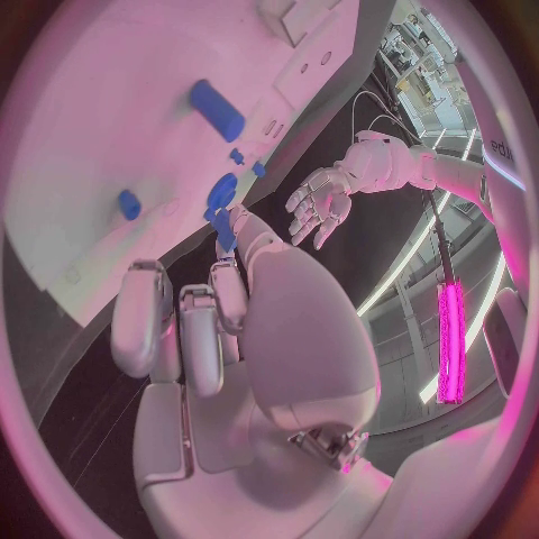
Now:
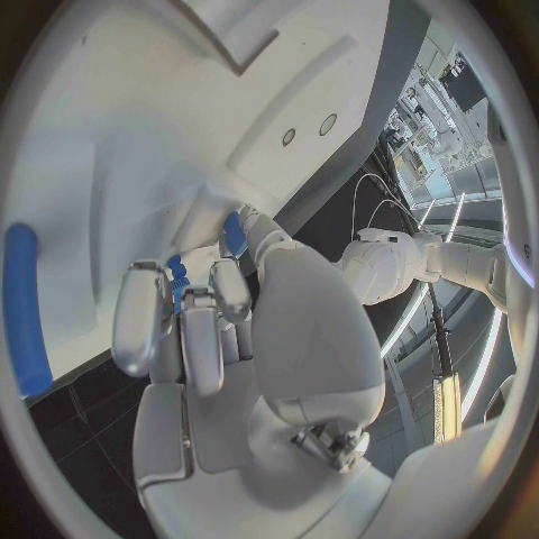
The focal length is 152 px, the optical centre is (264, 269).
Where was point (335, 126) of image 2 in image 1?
[331, 58]
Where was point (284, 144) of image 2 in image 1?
[302, 72]
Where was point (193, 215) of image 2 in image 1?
[253, 114]
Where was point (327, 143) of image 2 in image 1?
[326, 69]
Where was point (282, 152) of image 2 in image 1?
[300, 77]
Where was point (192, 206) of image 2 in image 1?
[253, 109]
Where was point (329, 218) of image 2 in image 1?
[334, 136]
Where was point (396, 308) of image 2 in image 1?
[405, 226]
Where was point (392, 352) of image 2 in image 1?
[402, 277]
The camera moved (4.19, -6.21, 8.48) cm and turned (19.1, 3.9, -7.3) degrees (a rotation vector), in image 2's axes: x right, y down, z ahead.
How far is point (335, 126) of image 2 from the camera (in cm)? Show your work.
Match in image 1: (331, 58)
Lens distortion: too large to triangulate
Estimated depth ~ 12.2 cm
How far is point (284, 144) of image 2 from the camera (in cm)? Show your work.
Match in image 1: (302, 72)
Lens distortion: too large to triangulate
Estimated depth ~ 10.0 cm
